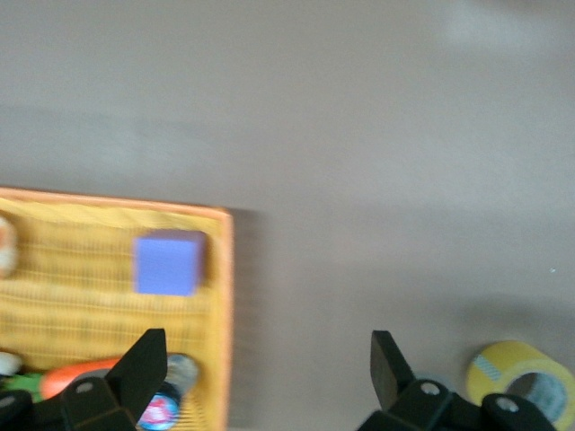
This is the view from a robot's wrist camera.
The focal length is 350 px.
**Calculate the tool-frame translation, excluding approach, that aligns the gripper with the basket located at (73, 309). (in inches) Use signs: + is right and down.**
(-10, 3)

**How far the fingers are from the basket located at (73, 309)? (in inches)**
15

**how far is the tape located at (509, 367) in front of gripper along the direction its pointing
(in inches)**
10

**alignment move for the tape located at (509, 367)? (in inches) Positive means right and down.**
(11, 5)

